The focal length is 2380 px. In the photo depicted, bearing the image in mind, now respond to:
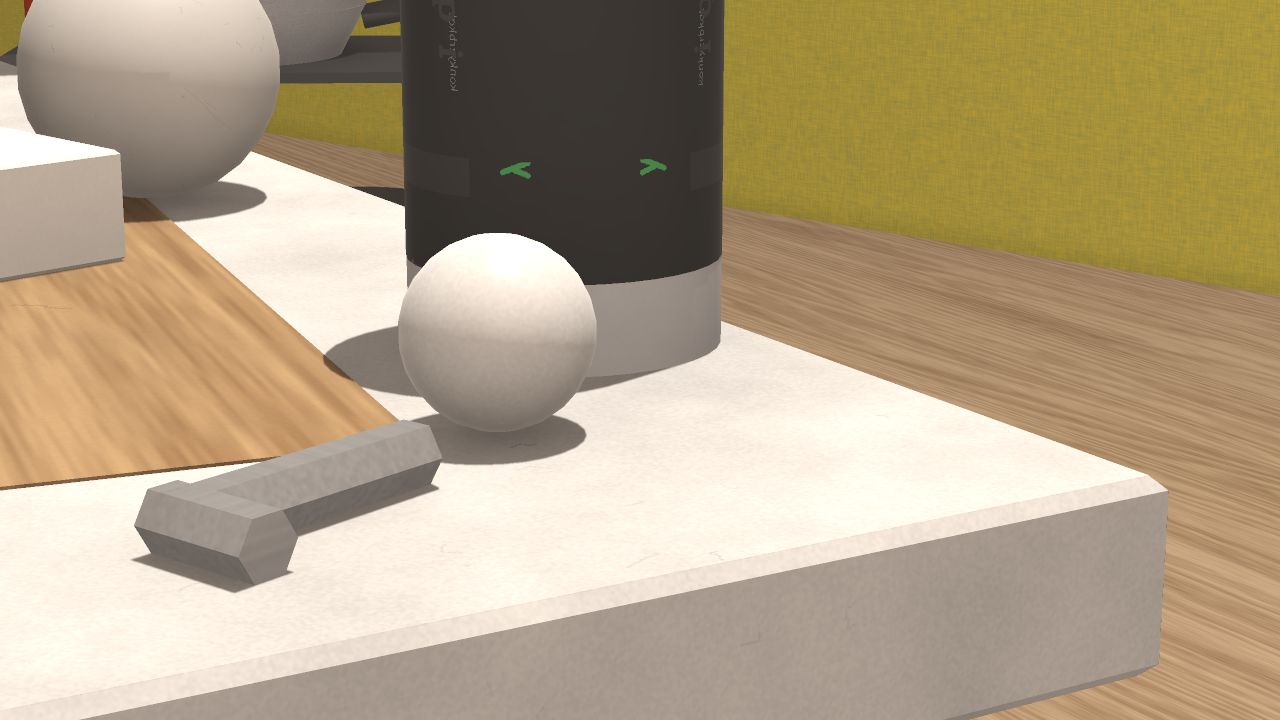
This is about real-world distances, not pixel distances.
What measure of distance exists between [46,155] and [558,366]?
15.9 cm

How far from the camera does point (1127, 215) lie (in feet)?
11.95

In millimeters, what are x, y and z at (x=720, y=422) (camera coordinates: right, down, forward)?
(12, 9, 353)

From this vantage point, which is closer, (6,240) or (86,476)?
(86,476)

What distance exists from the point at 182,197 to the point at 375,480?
0.24 m

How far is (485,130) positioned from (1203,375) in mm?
2777

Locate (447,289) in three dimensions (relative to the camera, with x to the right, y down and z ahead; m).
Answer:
(-0.027, -0.010, 0.333)

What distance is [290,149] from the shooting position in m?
4.78

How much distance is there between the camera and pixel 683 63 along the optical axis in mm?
375

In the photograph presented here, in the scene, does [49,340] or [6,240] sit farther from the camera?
[6,240]

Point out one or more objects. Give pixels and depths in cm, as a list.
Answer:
- hex key (293, 486): 30.1 cm

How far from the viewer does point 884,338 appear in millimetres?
3237

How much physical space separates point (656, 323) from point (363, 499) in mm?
83

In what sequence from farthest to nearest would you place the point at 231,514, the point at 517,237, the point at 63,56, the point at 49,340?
the point at 63,56 → the point at 49,340 → the point at 517,237 → the point at 231,514

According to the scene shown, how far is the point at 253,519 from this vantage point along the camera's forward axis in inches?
11.11

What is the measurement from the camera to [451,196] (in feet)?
1.24

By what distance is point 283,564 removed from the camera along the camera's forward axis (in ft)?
0.94

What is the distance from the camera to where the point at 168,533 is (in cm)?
28.9
